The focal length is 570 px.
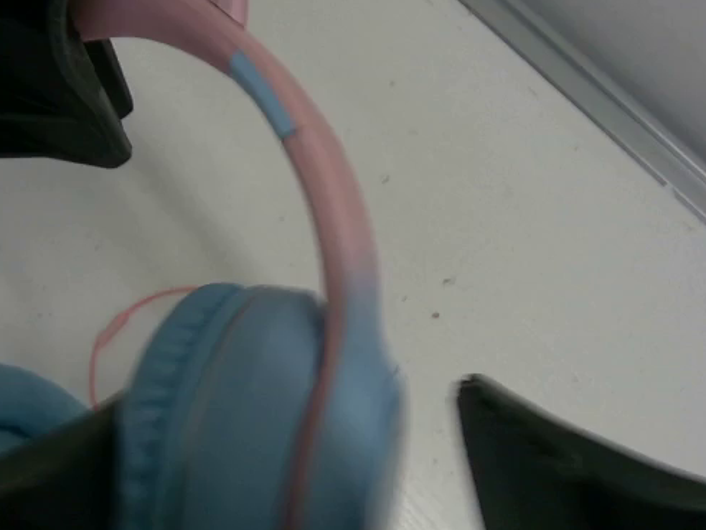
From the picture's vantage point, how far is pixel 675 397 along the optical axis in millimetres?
408

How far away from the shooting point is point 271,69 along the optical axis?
5.11 inches

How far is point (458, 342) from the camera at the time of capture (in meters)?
0.399

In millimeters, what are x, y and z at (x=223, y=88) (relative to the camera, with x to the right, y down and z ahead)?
(-101, -134, 435)

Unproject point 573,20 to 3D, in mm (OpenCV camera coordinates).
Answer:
(187, -208, 507)

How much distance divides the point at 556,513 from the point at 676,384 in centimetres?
38.3

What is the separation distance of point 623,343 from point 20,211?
0.441 meters

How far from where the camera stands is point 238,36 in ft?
0.443

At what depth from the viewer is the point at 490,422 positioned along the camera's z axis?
11.9 cm

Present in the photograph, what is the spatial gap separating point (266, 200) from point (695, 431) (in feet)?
1.133

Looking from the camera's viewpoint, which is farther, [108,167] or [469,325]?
[469,325]

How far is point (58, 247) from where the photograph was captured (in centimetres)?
38.3

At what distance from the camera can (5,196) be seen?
0.388 metres

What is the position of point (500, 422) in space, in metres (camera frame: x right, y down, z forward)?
(0.029, 0.032, 0.113)

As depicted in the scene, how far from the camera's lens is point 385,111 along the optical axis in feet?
1.464

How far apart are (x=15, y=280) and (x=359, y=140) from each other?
0.873 feet

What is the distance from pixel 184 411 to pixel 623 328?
1.269ft

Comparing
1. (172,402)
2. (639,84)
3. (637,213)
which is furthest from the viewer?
(639,84)

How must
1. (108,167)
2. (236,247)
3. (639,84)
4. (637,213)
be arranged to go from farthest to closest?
1. (639,84)
2. (637,213)
3. (236,247)
4. (108,167)

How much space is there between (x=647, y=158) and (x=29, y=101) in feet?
1.499

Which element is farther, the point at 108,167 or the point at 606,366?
the point at 606,366

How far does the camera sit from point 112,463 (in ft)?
0.326

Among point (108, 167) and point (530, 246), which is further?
point (530, 246)
